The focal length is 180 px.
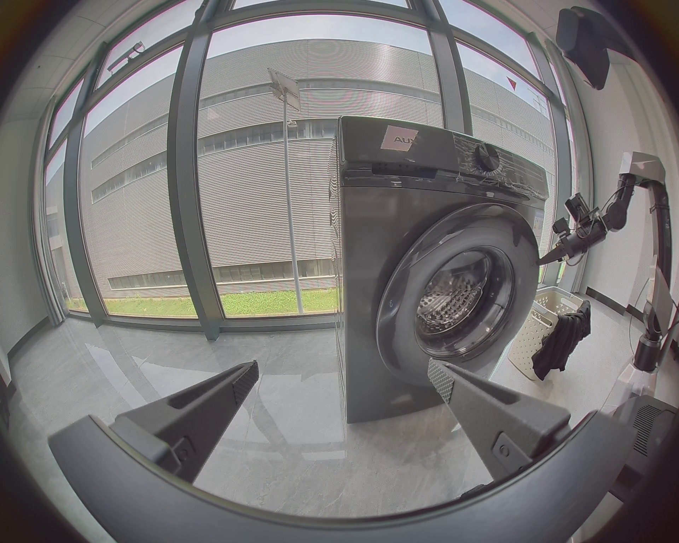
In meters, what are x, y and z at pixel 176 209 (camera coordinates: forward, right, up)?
(0.677, -0.779, 0.300)

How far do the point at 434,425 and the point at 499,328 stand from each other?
39.5 centimetres

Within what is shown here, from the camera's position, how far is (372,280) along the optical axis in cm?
33.5

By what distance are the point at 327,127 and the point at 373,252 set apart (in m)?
0.827

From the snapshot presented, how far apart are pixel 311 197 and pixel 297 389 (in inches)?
35.03

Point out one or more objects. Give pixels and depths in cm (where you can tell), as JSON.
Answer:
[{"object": "basket", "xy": [532, 333]}, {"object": "machine", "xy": [431, 269], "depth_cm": 31.7}]

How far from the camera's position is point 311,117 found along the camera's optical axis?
74.0 cm

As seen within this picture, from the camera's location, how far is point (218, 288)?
1.006 m

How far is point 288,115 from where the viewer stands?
72.6 cm

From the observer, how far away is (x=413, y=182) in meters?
0.279

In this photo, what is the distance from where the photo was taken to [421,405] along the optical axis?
0.517 meters

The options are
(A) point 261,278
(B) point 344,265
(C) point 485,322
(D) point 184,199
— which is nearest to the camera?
(B) point 344,265

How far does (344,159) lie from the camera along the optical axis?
0.830 ft

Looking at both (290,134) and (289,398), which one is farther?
(290,134)

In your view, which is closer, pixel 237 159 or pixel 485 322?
pixel 485 322

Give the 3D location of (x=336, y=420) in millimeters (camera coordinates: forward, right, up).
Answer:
(535, -11, -525)

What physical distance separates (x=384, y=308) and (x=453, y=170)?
27.7 cm

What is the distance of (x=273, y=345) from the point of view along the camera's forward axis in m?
0.925
